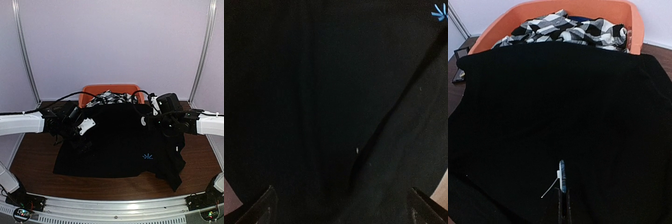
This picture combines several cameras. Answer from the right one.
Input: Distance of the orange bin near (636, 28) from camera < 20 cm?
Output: no
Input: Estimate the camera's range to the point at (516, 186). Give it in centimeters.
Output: 26.1 cm from the camera.
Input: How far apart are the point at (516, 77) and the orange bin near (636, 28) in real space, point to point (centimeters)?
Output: Straight line: 25.1 cm.
